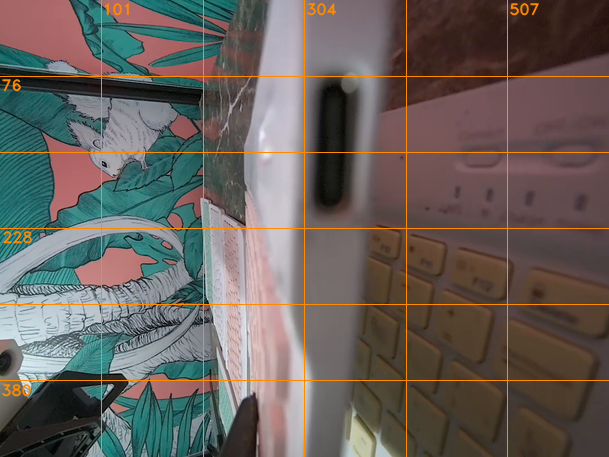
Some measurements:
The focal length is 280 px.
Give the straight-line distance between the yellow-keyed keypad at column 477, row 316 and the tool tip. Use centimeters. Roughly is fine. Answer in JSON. {"answer_cm": 7}
